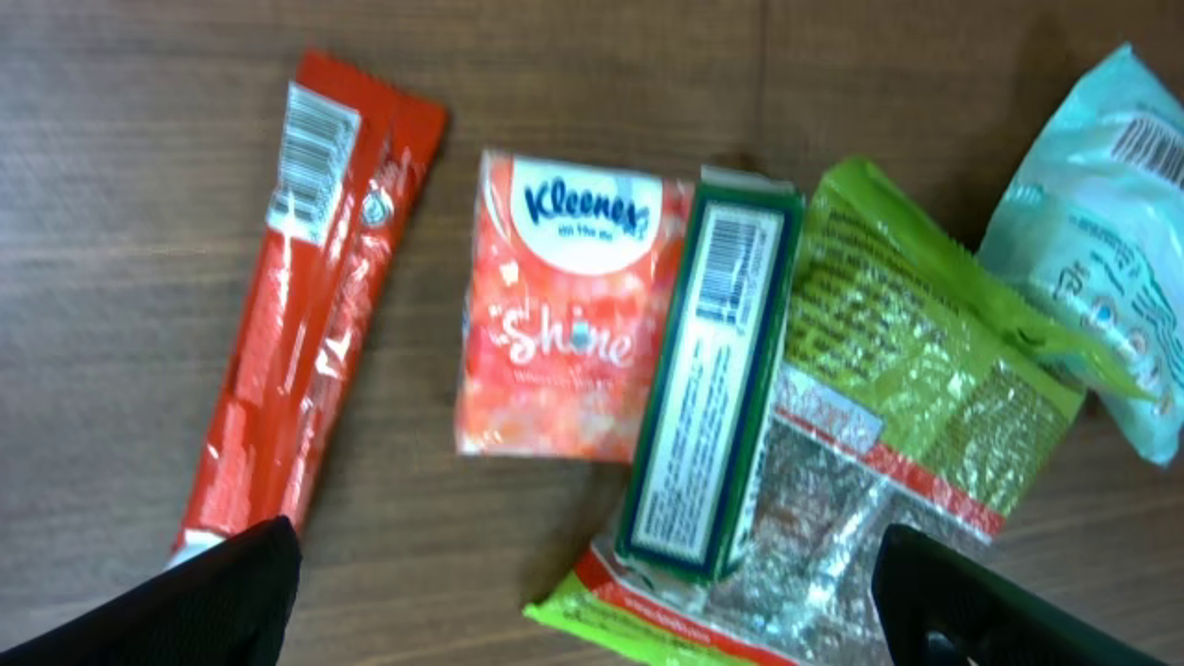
**Question:** Give an estimate of the overall length of the green box @ x=689, y=511.
**Answer:** roughly 9.4 cm

**Question:** Exceeds 5 cm in width: the green box @ x=689, y=511?
**Answer:** no

